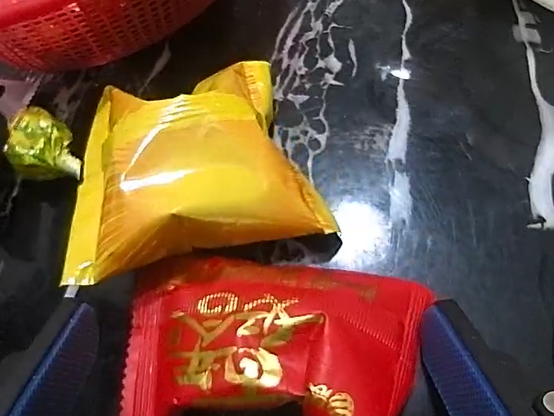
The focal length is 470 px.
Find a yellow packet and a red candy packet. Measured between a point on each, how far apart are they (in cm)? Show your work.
Yellow packet: pixel (182, 174), depth ≈ 12.0 cm
Red candy packet: pixel (229, 334), depth ≈ 10.6 cm
Offset across the image ≈ 3.9 cm
Depth offset = 12.0 - 10.6 = 1.4 cm
Distance = sqrt(offset across the image^2 + depth offset^2) = sqrt(3.9^2 + 1.4^2) = 4.1 cm
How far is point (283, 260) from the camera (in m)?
0.137
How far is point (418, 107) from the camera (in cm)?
15.9
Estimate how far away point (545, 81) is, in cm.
15.6
